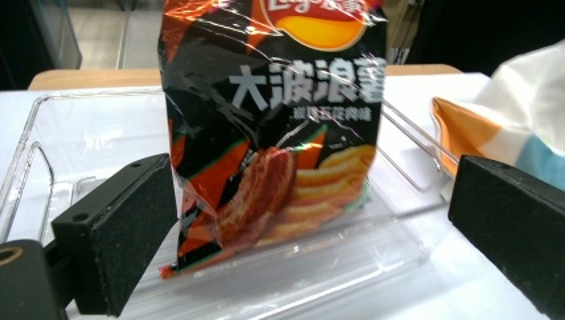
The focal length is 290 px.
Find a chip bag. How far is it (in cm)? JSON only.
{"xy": [272, 127], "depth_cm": 15.0}
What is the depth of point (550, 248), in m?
0.062
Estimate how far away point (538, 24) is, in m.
1.116
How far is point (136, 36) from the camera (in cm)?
225.8
